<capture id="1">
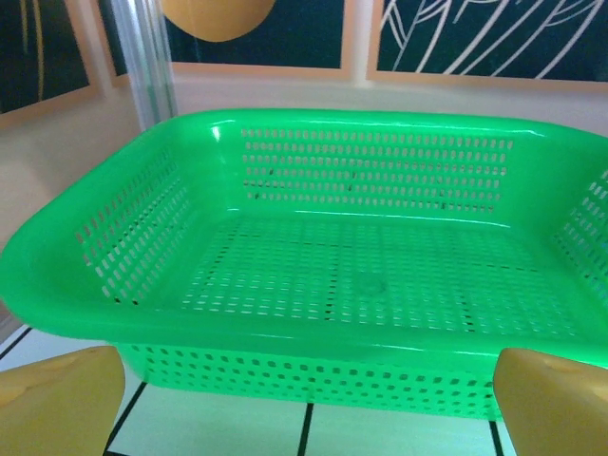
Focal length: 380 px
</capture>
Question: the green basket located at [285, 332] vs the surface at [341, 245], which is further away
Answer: The farther one is the surface at [341, 245].

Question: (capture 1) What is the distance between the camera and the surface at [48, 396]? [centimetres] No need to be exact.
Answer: The camera is 7cm from the surface at [48, 396].

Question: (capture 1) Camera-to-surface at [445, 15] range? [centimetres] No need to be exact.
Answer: 39cm or so.

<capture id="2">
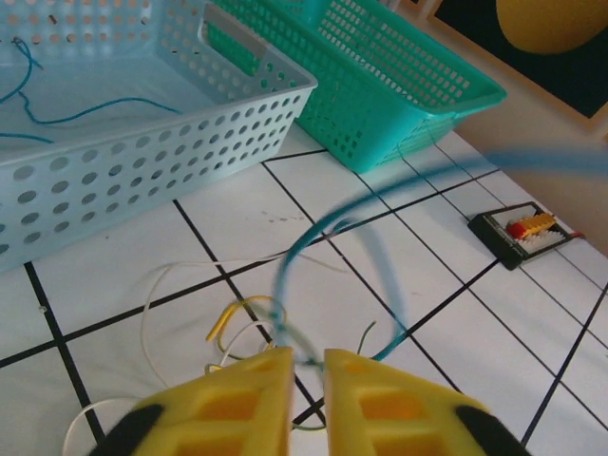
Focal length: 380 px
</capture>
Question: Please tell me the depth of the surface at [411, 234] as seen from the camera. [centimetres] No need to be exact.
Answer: Its depth is about 37cm.

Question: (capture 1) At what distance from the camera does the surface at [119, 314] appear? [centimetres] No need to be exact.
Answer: 14cm.

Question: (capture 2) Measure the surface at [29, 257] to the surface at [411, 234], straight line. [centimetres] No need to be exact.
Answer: 31cm

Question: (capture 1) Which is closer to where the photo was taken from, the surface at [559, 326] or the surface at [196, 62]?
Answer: The surface at [559, 326] is nearer.

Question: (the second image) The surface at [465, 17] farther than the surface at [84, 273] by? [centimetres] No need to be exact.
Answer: The surface at [465, 17] sits 40cm further back.

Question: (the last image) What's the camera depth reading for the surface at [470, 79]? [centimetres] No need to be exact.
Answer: It's about 49cm away.

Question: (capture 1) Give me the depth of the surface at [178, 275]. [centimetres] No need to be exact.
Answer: About 29cm from the camera.

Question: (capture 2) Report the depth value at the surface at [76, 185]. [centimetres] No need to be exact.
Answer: The surface at [76, 185] sits about 19cm away.

